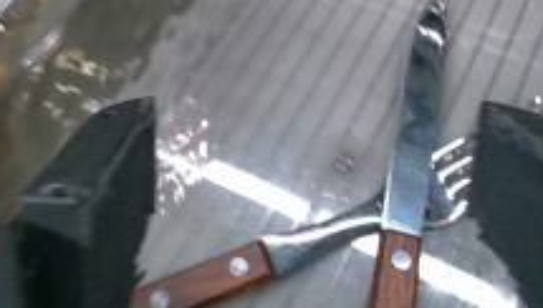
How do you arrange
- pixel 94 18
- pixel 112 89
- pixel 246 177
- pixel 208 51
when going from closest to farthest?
pixel 94 18 → pixel 112 89 → pixel 246 177 → pixel 208 51

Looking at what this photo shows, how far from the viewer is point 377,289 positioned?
0.177 m

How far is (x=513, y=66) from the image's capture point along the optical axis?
0.216m

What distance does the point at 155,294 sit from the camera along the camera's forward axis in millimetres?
179

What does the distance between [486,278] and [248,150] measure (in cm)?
9.2

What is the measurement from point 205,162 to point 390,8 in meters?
0.103

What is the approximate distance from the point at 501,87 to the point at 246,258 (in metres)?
0.118

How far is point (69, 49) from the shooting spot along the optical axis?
0.154 metres

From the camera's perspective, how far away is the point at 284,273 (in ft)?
0.614

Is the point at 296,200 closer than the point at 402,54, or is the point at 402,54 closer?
the point at 296,200

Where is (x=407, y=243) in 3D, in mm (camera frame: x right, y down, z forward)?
(44, 29, 184)

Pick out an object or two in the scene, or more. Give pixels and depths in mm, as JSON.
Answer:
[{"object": "wood-handled fork", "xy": [231, 273], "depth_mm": 182}, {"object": "wood-handled knife", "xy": [402, 210], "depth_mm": 190}]

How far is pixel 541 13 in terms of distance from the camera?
22.5cm

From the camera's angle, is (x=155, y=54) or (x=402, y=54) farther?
(x=402, y=54)

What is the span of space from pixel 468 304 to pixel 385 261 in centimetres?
2.9

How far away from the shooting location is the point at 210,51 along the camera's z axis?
23.0 centimetres

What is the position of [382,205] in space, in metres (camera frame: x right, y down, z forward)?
(0.038, 0.017, 0.194)

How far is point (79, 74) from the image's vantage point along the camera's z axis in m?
0.164
